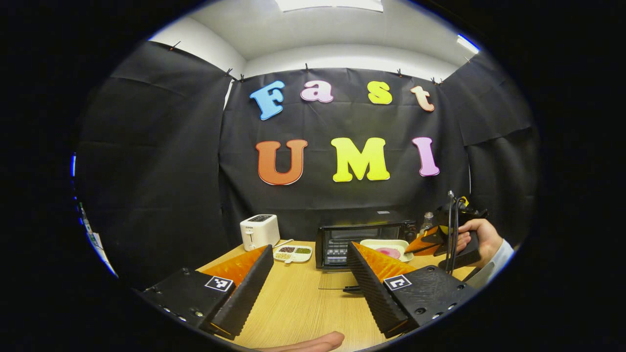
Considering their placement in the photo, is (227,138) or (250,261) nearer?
(250,261)

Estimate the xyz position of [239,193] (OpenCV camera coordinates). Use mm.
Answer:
(-451, 106, 919)

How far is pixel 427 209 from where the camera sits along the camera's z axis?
796 mm

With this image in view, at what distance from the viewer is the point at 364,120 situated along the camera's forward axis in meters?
0.933

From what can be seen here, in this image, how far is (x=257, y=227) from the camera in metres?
0.590

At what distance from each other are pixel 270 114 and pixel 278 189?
58.4 centimetres

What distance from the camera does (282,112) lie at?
96.2 centimetres

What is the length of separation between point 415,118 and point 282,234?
1285 mm

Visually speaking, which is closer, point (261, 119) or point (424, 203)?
point (424, 203)

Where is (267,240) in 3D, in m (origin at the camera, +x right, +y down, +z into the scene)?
(-0.185, 0.300, 0.600)

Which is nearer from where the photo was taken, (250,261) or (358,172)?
(250,261)

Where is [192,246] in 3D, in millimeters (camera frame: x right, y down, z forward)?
(-708, 460, 652)

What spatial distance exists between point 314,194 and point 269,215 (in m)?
0.289

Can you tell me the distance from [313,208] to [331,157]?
0.357m

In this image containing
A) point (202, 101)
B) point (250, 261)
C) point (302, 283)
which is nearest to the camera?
point (250, 261)

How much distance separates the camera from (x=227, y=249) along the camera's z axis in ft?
2.962

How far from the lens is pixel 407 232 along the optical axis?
1.299 ft

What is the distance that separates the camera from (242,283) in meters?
0.069

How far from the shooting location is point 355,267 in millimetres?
109

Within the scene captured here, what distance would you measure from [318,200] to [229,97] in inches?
44.29

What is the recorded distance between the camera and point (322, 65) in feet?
3.254

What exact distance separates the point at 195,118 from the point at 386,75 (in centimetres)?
151.0

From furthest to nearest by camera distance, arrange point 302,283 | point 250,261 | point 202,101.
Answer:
point 202,101, point 302,283, point 250,261
